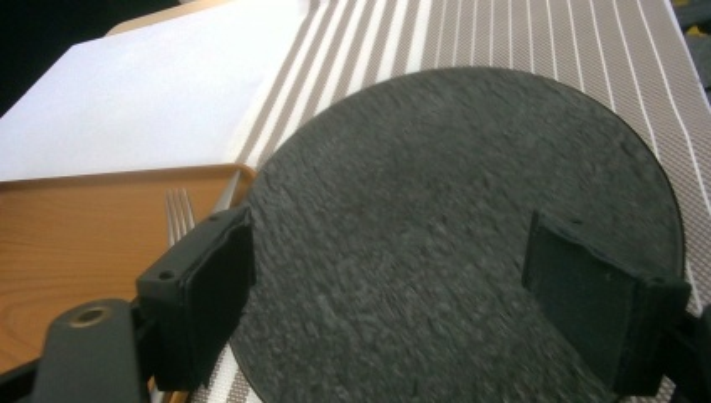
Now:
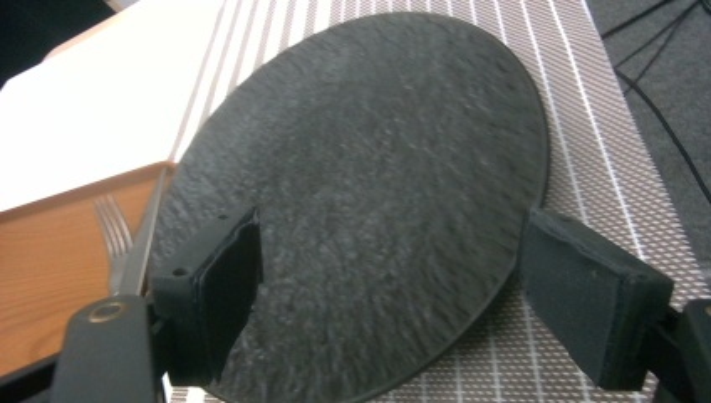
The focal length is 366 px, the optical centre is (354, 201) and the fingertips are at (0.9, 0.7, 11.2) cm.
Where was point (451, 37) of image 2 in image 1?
[568, 106]
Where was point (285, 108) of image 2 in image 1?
[377, 138]
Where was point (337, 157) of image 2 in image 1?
[431, 200]
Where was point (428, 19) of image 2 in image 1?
[544, 83]
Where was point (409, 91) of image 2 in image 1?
[516, 150]
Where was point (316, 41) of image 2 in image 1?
[418, 79]
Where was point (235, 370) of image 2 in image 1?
out of view
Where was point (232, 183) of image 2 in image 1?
[312, 203]
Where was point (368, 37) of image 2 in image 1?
[475, 87]
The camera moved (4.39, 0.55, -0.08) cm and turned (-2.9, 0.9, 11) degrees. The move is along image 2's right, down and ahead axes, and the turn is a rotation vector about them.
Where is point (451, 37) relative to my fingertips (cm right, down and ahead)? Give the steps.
In image 1: (568, 106)
Lens distortion: small
With the camera's turn undone = (568, 106) rotated by (2.9, -0.9, -11) degrees = (540, 48)
Shift in x = 540 - 451 = 89 px
Pixels from centre = 540 - 354 = 186 px
Depth = (focal length × move right - pixels from centre × move ahead) / shift = (366 × 4.39 - 186 × (-0.08)) / 89 = (1606.74 - (-14.88)) / 89 = 1621.62 / 89 = 18.2 cm
Right of the camera = (x - centre x) × depth / focal length = (451 - 354) × 18.2 / 366 = 4.8 cm
Down from the camera = (y - centre y) × depth / focal length = (37 - 201) × 18.2 / 366 = -8.2 cm
From the fingertips = (right, down, depth) - fingertips = (4.8, -8.2, 18.2) - (0.9, 0.7, 11.2) = (3.9, -8.9, 7.0) cm
Would the fingertips close on that exact spot? no
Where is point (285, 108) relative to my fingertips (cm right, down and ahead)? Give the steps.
In image 1: (377, 138)
Lens distortion: small
With the camera's turn undone = (377, 138) rotated by (2.9, -0.9, -11) degrees = (357, 116)
Shift in x = 357 - 285 = 72 px
Pixels from centre = 357 - 354 = 3 px
Depth = (focal length × move right - pixels from centre × move ahead) / shift = (366 × 4.39 - 3 × (-0.08)) / 72 = (1606.74 - (-0.24)) / 72 = 1606.98 / 72 = 22.3 cm
Right of the camera = (x - centre x) × depth / focal length = (285 - 354) × 22.3 / 366 = -4.2 cm
Down from the camera = (y - centre y) × depth / focal length = (108 - 201) × 22.3 / 366 = -5.7 cm
From the fingertips = (right, down, depth) - fingertips = (-4.2, -5.7, 22.3) - (0.9, 0.7, 11.2) = (-5.1, -6.4, 11.1) cm
Would the fingertips close on that exact spot? no
